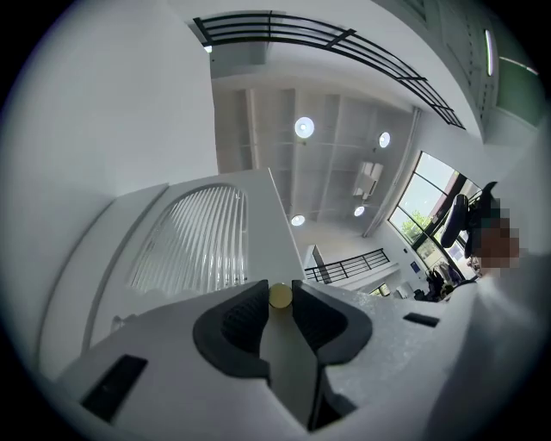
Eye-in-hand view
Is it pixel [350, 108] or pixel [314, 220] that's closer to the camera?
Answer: Pixel [350, 108].
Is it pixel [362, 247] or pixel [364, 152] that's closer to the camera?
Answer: Pixel [364, 152].
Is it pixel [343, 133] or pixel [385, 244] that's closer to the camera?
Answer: Pixel [343, 133].
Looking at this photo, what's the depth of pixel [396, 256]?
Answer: 4.30 m.
